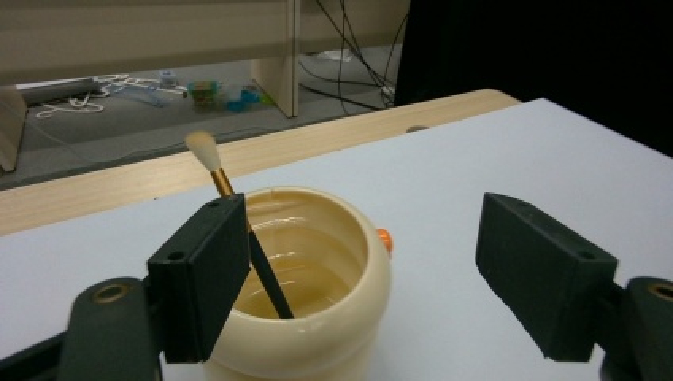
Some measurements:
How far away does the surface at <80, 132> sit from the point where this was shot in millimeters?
That's 1572 mm.
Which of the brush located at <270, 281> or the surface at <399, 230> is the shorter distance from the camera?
the brush located at <270, 281>
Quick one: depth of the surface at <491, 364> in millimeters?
Looks like 227 mm.
